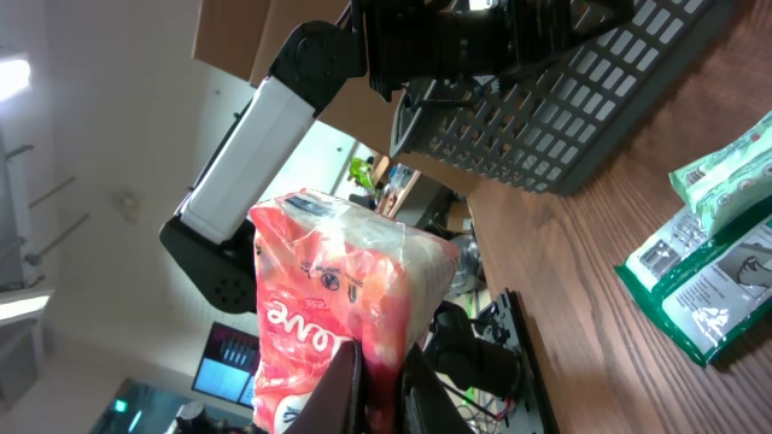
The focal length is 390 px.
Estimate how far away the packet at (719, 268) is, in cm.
35.7
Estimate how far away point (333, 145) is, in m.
2.716
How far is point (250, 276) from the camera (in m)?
0.386
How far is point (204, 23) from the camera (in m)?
0.887
